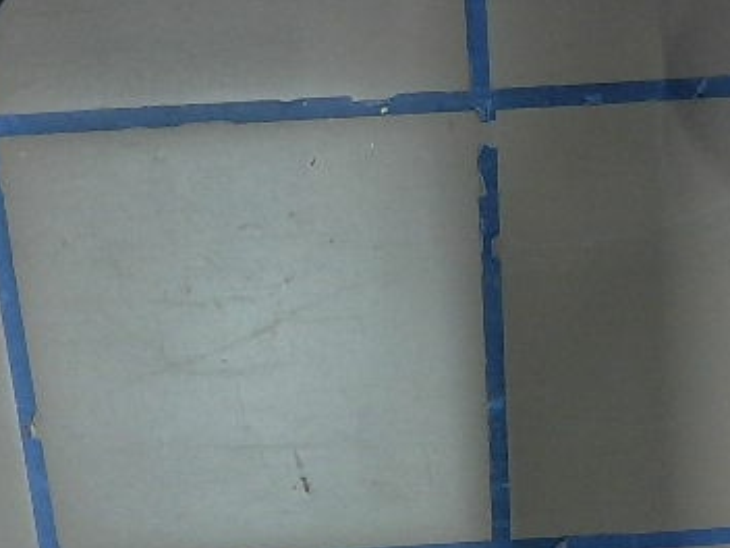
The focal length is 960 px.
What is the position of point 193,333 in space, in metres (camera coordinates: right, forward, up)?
(-0.086, 0.494, -0.030)

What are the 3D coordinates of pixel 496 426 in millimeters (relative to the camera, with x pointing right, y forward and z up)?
(69, 497, -80)

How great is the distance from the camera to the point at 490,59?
45.6 cm

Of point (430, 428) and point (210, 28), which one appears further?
point (430, 428)

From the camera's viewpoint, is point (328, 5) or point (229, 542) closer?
point (328, 5)

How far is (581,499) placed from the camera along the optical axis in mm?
503

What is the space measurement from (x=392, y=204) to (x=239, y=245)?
78 millimetres

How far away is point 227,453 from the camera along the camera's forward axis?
19.96 inches

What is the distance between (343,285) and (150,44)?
14.5cm

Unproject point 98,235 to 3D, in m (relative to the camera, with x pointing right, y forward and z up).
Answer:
(-0.130, 0.485, 0.019)

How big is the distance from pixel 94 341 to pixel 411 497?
0.181 m

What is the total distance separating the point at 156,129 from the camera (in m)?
0.472

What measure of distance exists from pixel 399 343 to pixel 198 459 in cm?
12.2

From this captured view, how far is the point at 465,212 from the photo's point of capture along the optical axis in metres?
0.472

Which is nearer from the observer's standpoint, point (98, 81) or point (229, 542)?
point (98, 81)

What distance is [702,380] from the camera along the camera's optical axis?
485 mm

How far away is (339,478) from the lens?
0.507 metres

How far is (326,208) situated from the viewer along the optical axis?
47.6 centimetres

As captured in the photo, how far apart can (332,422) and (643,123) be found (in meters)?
0.217

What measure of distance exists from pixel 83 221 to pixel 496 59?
0.215m

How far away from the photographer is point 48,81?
46.9 cm
